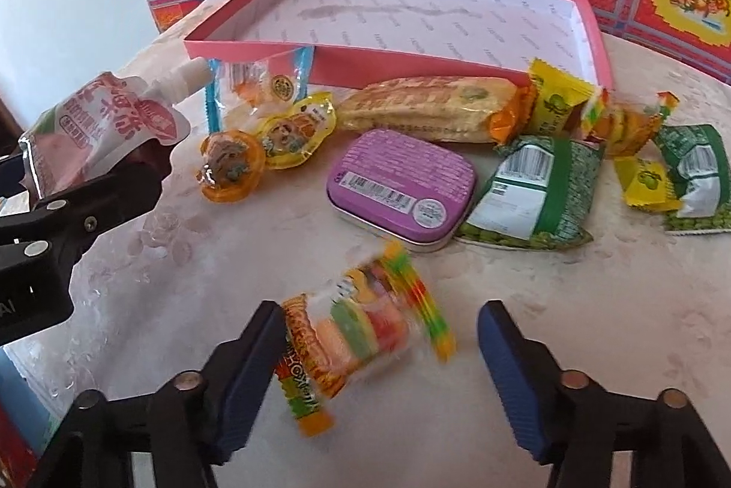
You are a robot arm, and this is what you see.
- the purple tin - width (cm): 6
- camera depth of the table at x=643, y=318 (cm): 12
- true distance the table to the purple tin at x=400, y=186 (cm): 12
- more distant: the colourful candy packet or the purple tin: purple tin
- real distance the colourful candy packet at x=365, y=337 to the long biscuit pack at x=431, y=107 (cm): 10
